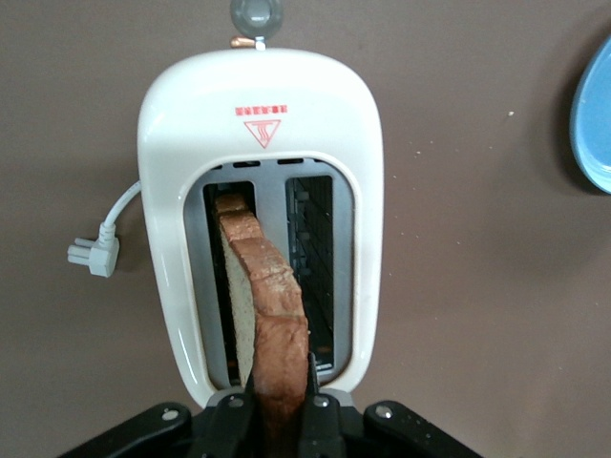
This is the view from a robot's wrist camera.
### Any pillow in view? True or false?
False.

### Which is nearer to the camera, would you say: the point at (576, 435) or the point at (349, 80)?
point at (349, 80)

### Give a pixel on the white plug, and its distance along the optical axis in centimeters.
(93, 254), 31.7 centimeters

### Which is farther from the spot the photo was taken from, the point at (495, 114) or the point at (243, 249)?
point at (495, 114)

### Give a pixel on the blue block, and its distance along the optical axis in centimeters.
Not in the image.

